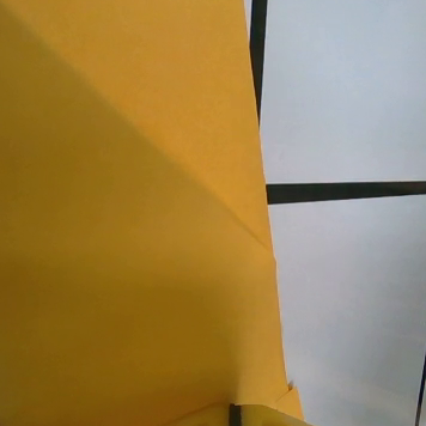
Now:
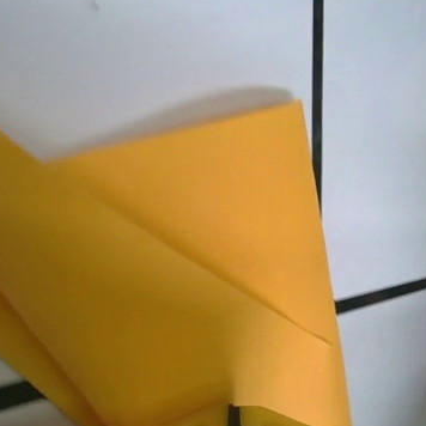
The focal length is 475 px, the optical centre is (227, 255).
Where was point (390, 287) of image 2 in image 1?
[347, 185]
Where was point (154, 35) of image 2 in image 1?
out of view
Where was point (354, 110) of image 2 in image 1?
out of view
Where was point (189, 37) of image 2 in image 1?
out of view
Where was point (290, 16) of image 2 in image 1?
out of view
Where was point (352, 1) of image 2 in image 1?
out of view
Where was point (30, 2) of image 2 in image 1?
out of view
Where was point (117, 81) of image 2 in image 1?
out of view
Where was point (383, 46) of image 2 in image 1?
out of view
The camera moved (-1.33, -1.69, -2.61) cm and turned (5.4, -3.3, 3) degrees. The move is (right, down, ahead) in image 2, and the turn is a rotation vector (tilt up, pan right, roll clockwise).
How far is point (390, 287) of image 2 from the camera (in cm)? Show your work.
Same point in image 1: (347, 185)
Lens distortion: small
With the camera's turn undone = (347, 185) rotated by (-5.4, 3.3, -3) degrees = (372, 223)
Shift in y = 223 - 287 = -64 px
Pixels from centre = 223 - 255 = -32 px
Depth = (focal length * move down - pixels from centre * move ahead) / shift = (475 * (-1.69) - (-32) * (-2.61)) / (-64) = (-802.75 - 83.52) / (-64) = -886.27 / (-64) = 13.8 cm
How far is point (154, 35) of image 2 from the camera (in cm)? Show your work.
Same point in image 1: out of view, so can't triangulate
Depth by eye ≈ 7.9 cm
